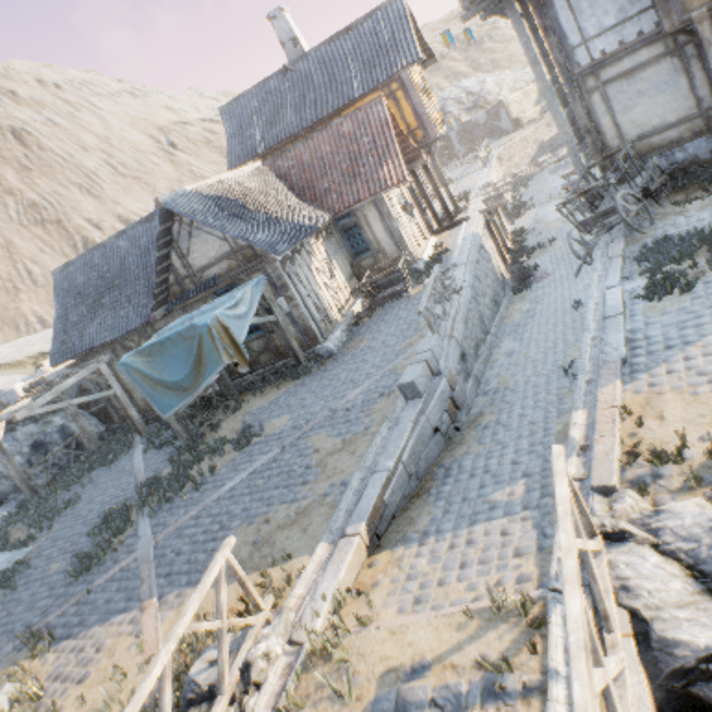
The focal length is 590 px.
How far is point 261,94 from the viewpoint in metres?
26.9

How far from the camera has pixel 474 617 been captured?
6.47 meters

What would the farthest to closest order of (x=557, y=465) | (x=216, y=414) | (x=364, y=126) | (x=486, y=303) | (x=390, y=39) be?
(x=390, y=39)
(x=364, y=126)
(x=486, y=303)
(x=216, y=414)
(x=557, y=465)

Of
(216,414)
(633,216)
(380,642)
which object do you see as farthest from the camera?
(216,414)

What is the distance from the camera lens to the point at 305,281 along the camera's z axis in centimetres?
1836

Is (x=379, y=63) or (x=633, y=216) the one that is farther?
(x=379, y=63)

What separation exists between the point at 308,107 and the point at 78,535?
1917 centimetres

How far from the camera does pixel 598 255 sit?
14042 millimetres

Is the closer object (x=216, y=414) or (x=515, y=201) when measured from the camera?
(x=216, y=414)

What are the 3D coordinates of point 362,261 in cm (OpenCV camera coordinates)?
(25, -367, 2189)

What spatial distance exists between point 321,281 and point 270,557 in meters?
11.4

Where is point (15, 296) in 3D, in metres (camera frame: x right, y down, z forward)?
(-39.09, -7.24, 67.43)

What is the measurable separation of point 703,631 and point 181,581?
7.99 m

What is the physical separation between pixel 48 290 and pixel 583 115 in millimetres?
66432

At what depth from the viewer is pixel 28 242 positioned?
238 feet

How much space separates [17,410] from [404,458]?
42.2 feet

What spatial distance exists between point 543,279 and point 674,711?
820 inches

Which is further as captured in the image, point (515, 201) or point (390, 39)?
point (515, 201)

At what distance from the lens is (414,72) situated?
24832mm

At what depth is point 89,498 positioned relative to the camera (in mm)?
17181

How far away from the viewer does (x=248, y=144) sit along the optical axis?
26.4 meters

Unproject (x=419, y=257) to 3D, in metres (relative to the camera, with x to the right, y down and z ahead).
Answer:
(2.40, -3.82, 21.92)

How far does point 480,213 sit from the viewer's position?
86.2ft
